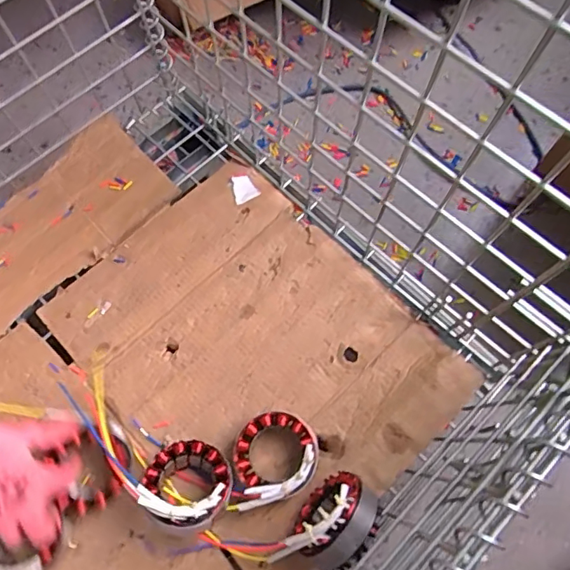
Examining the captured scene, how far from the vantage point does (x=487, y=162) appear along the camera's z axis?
34.7cm

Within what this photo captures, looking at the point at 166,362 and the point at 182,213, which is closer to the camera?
the point at 166,362

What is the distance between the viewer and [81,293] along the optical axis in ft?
2.028

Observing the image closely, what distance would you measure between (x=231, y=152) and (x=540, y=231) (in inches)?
17.33

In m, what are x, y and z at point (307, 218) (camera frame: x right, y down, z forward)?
(0.030, -0.089, 0.658)

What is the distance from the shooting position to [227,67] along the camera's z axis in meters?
0.529

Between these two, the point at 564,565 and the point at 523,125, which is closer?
the point at 523,125

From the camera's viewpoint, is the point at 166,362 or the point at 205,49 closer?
the point at 205,49

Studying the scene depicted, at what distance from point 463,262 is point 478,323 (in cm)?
9.8

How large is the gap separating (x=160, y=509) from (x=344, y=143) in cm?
38.2

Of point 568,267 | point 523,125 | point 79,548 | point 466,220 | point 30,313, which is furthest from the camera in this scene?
point 30,313

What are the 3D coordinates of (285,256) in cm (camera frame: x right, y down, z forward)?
(0.1, -3.7, 63.2)

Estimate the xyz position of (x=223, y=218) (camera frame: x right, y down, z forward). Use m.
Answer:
(-0.080, -0.087, 0.652)

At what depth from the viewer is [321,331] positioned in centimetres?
60.3

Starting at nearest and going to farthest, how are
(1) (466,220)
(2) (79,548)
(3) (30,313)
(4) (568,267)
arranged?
1. (4) (568,267)
2. (1) (466,220)
3. (2) (79,548)
4. (3) (30,313)

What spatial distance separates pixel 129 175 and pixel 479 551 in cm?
56.8

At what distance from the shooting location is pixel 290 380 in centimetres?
58.6

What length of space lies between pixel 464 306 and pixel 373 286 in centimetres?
11.7

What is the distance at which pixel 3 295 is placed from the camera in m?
0.618

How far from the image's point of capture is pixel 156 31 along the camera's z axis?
615mm

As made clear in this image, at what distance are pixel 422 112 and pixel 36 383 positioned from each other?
1.657 ft

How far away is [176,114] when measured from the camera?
2.345 feet

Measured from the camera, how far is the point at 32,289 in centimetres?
62.1
